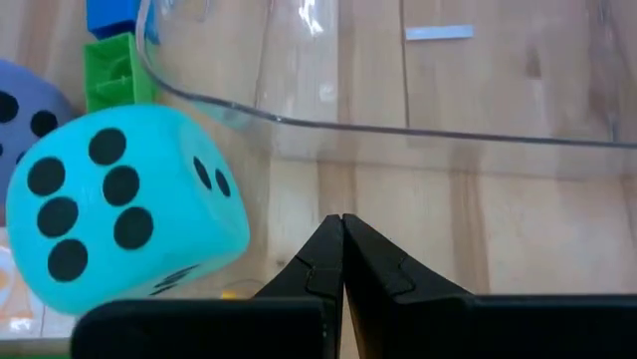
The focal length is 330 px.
> Is the teal die at [118, 219] sitting left or right of the fingertips?
Left
> What is the remaining forward travel for the fingers to reach the teal die at [118, 219]? No need to be exact. Write numbers in words.
Twenty millimetres
